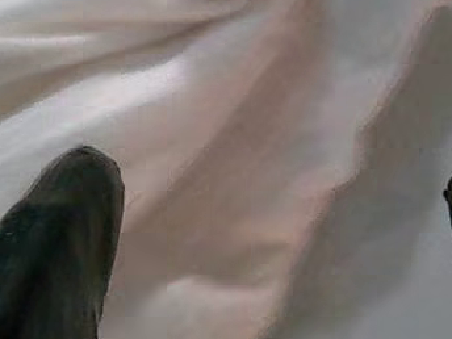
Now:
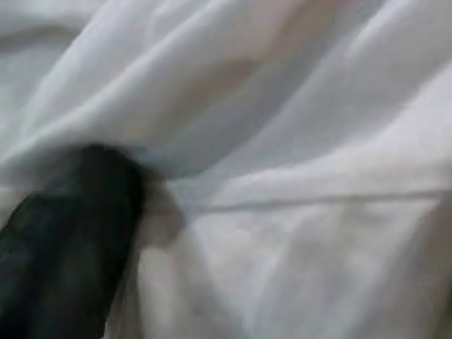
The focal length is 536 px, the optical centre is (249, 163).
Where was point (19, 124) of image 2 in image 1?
out of view
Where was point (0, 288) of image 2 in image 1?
on the gripper
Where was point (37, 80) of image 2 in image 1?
out of view
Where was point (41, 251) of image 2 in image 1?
on the gripper
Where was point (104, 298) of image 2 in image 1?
on the gripper
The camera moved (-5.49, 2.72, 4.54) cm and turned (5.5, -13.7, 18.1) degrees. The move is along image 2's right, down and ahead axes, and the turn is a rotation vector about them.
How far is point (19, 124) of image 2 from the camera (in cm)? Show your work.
In image 1: out of view, so can't triangulate
Depth by eye ≈ 9.7 cm
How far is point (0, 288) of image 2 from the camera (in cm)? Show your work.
In image 1: it moves with the camera, so can't triangulate
Depth by eye ≈ 6.1 cm
